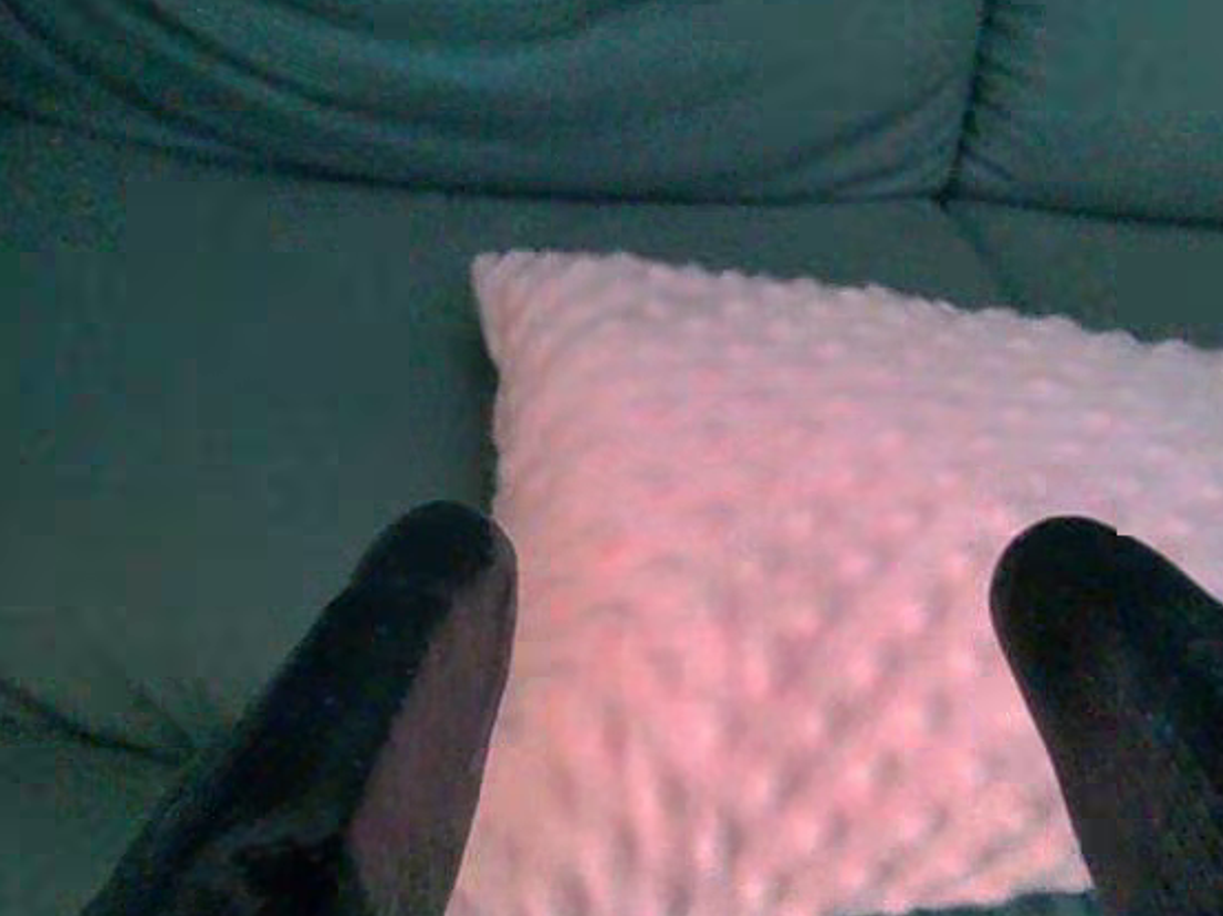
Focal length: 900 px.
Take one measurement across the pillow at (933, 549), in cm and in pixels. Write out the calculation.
Real size: about 18.8 cm
Opposite edges: (913, 906), (947, 305)
Apparent size = sqrt((947 - 913)^2 + (906 - 305)^2) = 602 px
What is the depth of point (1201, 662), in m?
0.072
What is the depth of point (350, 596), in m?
0.080
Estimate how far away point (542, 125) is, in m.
0.402
